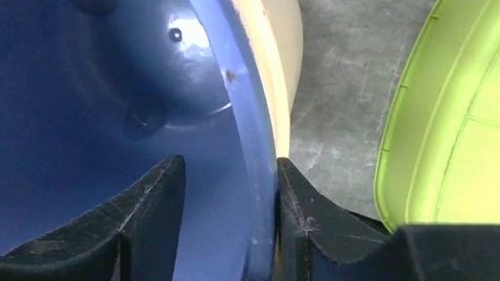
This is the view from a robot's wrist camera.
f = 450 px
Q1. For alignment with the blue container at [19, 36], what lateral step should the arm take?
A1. Should be 4.6 inches left.

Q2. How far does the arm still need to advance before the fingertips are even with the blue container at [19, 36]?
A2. 4.1 inches in the pointing direction.

